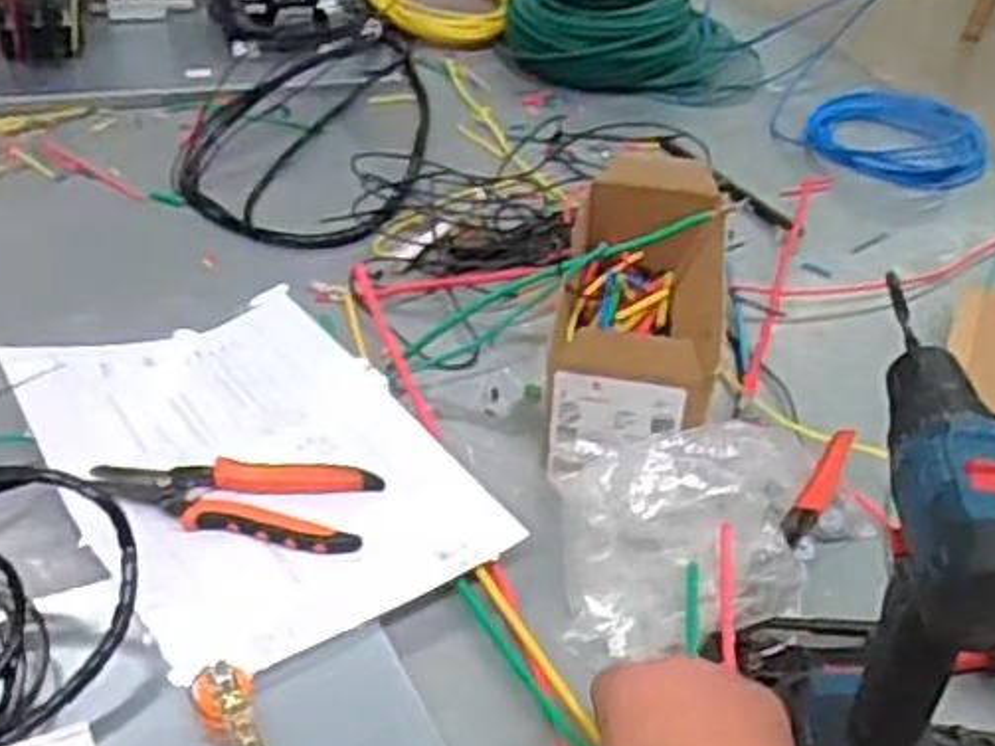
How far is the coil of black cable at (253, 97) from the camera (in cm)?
101.6
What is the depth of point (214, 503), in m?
0.677
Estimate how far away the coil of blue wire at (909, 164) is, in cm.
111.7
